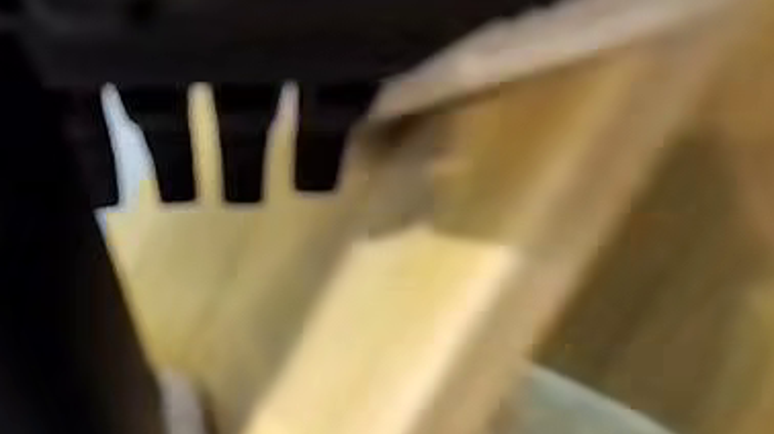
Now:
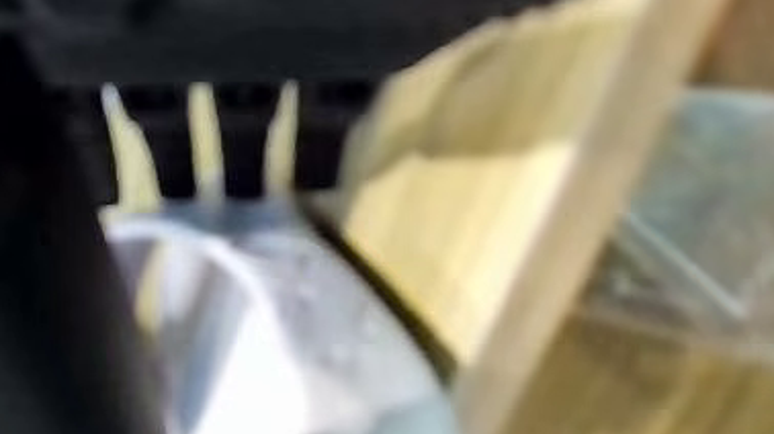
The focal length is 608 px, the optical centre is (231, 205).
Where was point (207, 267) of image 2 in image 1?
out of view
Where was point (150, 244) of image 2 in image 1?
out of view
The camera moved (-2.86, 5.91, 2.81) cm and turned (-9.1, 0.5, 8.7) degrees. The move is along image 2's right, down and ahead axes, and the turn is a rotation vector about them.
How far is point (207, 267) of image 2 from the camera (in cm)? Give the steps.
Same point in image 1: out of view, so can't triangulate
Estimated depth ≈ 14.6 cm
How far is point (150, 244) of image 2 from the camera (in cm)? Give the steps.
Same point in image 1: out of view, so can't triangulate
Estimated depth ≈ 14.2 cm
